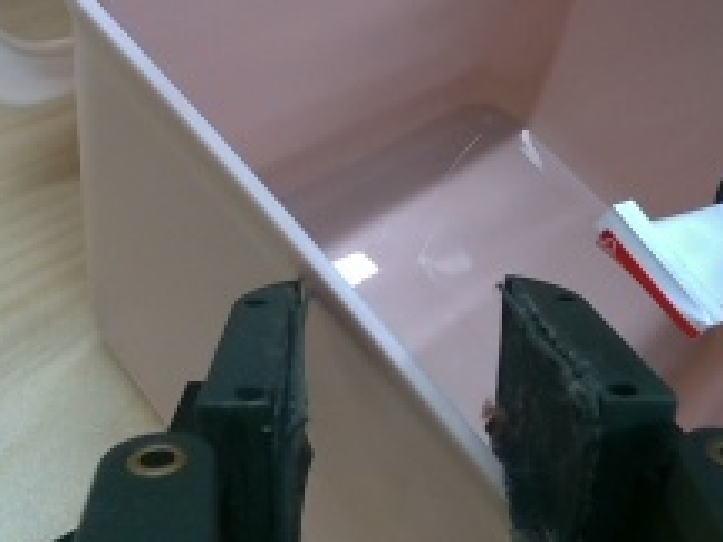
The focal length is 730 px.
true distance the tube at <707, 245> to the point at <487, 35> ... 5.2 inches
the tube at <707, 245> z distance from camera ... 6.9 inches
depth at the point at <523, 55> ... 11.3 inches
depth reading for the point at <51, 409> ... 8.0 inches
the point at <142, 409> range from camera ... 8.4 inches
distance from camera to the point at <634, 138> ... 11.2 inches
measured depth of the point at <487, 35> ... 10.7 inches
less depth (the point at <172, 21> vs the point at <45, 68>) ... The point at <172, 21>
